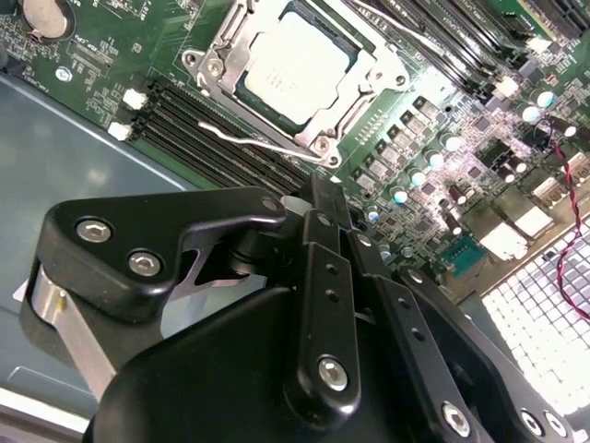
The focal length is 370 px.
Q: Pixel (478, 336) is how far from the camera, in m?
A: 0.099 m
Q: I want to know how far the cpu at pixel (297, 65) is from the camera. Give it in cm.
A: 18.1 cm
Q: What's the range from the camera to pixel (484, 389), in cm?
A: 8.5 cm
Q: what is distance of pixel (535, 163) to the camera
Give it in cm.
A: 21.2 cm
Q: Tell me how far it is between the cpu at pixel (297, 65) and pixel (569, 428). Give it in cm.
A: 16.9 cm
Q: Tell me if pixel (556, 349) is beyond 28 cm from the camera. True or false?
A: False
